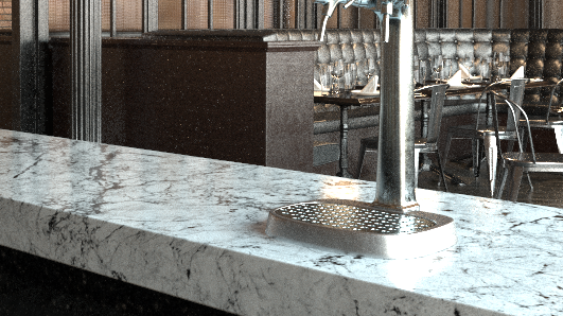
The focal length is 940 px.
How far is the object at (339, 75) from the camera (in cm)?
669.4
